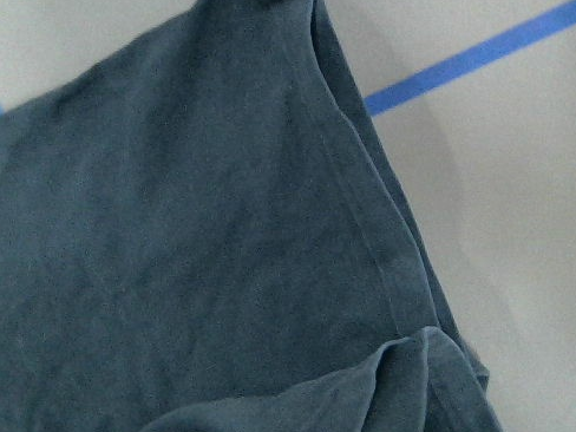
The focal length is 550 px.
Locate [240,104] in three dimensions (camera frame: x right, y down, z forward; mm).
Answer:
(-23, -53, 258)

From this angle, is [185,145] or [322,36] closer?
[322,36]

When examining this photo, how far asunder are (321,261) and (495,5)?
138mm

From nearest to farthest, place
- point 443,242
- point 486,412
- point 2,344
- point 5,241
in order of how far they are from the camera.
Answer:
1. point 486,412
2. point 443,242
3. point 5,241
4. point 2,344

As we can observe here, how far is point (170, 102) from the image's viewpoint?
26.6cm

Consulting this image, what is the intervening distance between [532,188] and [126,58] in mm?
200

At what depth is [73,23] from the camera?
272 mm

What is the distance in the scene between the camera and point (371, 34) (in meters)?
0.24

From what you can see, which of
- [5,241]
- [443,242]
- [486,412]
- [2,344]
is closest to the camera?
[486,412]

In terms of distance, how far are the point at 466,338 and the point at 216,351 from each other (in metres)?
0.13

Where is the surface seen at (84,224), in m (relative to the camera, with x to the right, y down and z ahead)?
(-0.111, 0.005, 0.297)

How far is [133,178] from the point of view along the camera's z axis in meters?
0.28

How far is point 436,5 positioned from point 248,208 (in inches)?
4.96

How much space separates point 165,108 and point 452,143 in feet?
0.45

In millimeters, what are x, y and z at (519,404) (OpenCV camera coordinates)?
(118, 96, 277)

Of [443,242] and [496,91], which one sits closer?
[496,91]

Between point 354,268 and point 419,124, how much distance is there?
0.07 m

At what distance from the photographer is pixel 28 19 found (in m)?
0.28

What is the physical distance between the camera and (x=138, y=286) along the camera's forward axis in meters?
0.30

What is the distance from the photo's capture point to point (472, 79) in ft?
0.79

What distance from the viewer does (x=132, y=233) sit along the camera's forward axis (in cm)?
29.2

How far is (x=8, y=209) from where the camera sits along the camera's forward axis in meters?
0.30

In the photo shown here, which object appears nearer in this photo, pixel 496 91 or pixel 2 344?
pixel 496 91
